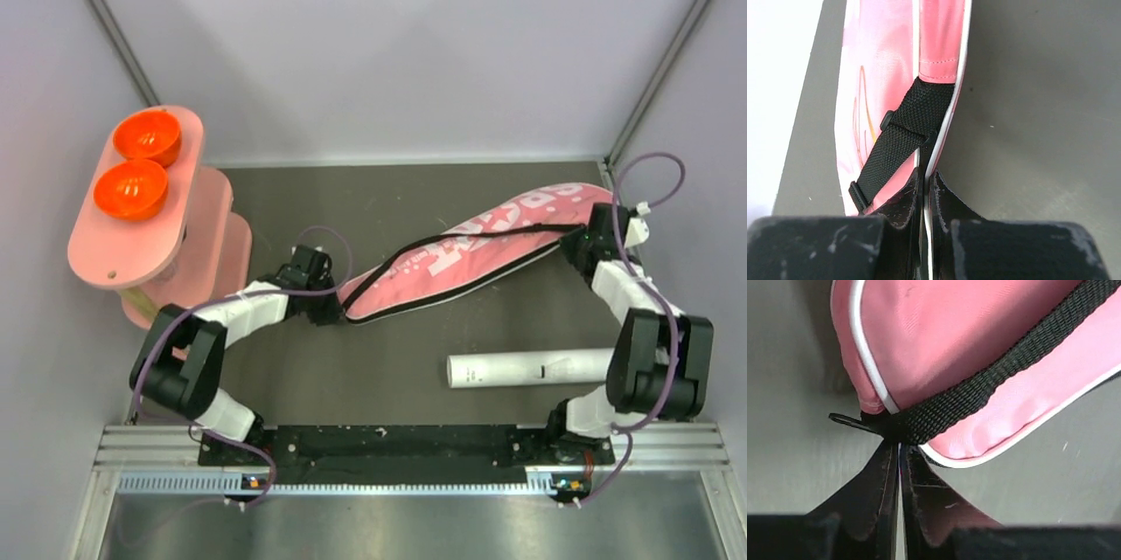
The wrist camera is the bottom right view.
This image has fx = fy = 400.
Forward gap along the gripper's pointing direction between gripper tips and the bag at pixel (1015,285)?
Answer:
42 millimeters
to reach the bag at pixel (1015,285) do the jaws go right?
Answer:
yes
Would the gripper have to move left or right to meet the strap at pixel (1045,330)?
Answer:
right
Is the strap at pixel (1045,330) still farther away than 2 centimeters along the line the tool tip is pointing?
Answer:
yes
